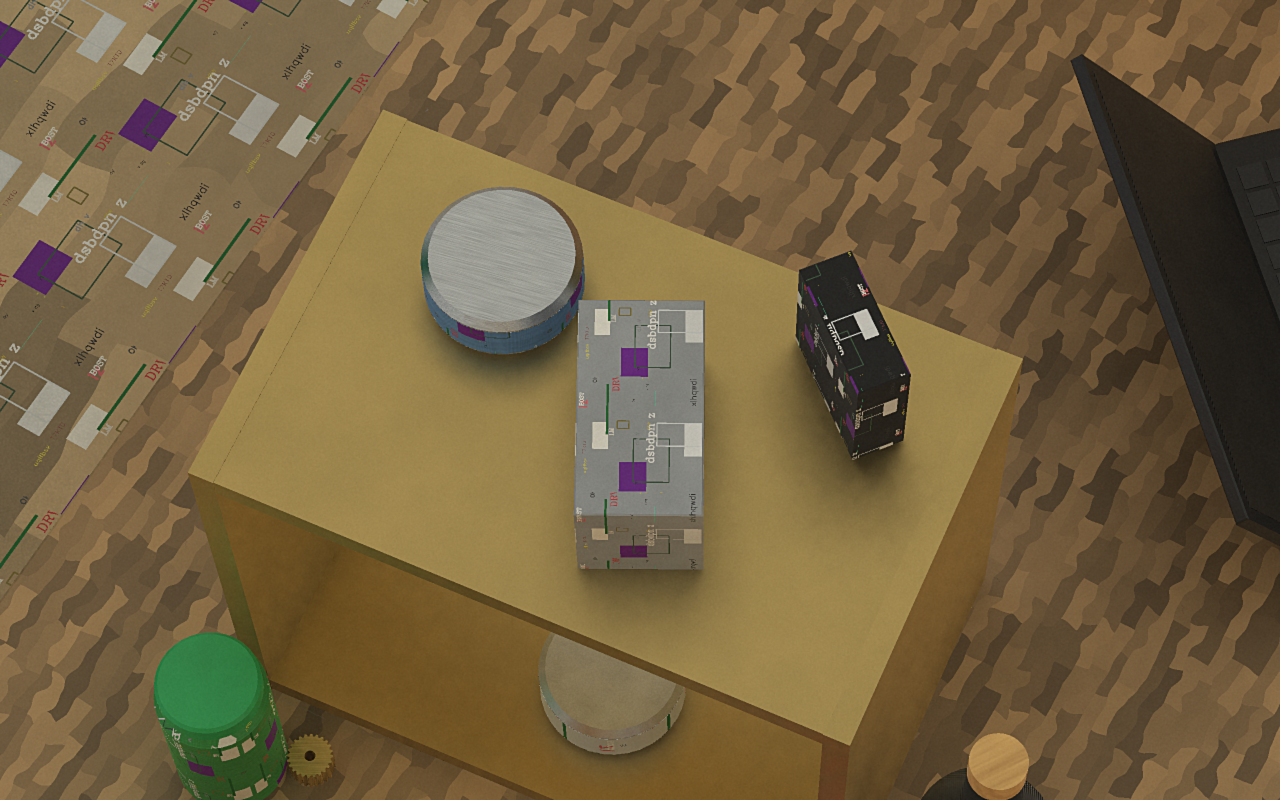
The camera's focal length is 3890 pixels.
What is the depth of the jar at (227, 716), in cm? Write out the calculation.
Physical size ≈ 6.3 cm
Edges: (165, 735), (274, 703)
Apparent size = sqrt((274 - 165)^2 + (735 - 703)^2) = 114 px
Distance = focal length * physical size / apparent size = 3890 * 6.3 / 114 = 215.0 cm
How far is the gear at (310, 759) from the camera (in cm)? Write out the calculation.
Physical size ≈ 3.1 cm
Edges: (304, 735), (317, 786)
Apparent size = sqrt((317 - 304)^2 + (786 - 735)^2) = 53 px
Distance = focal length * physical size / apparent size = 3890 * 3.1 / 53 = 227.5 cm
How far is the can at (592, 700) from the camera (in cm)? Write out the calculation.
Physical size ≈ 7.9 cm
Edges: (539, 678), (666, 731)
Apparent size = sqrt((666 - 539)^2 + (731 - 678)^2) = 138 px
Distance = focal length * physical size / apparent size = 3890 * 7.9 / 138 = 222.7 cm
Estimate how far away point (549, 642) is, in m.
2.24
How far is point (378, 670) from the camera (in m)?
2.27
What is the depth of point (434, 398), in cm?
203.0
